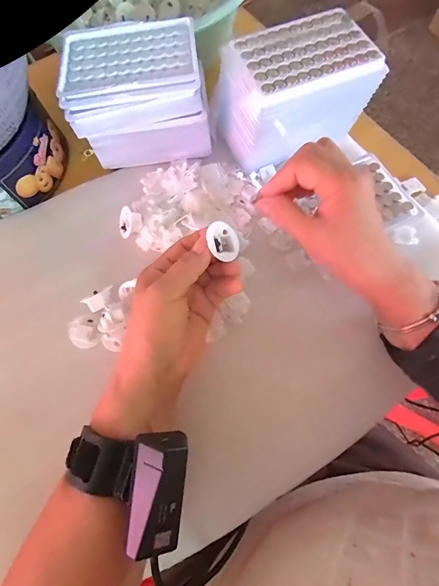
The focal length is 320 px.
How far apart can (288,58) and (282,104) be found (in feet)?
0.14

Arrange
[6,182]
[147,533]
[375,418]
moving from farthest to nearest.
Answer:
[6,182] > [375,418] > [147,533]

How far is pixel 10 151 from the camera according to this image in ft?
1.06

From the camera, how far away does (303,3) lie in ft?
5.40

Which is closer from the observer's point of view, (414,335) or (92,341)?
(414,335)

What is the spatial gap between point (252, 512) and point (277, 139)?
0.34 m

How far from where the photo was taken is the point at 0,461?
0.27 m

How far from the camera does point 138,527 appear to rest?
192 millimetres

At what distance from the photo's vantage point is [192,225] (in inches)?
13.03

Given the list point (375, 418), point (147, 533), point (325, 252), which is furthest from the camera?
point (375, 418)

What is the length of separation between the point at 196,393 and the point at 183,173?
0.23 metres

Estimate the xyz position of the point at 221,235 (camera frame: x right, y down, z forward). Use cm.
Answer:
(0.2, -4.7, 26.4)

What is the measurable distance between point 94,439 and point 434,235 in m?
0.36

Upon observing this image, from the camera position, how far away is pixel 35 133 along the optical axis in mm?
340

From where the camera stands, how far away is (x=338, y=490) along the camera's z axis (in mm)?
313

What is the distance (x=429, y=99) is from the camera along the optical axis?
136.9cm

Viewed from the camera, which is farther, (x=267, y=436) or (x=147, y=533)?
(x=267, y=436)

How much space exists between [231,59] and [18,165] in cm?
24.0

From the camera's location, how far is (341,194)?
0.23 m

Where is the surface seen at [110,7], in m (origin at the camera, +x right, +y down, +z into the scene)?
(-0.146, -0.380, 0.427)

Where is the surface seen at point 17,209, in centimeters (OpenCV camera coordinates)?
(-22.6, -9.3, 35.9)

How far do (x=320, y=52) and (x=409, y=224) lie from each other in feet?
0.61

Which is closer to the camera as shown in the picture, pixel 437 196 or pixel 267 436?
pixel 267 436
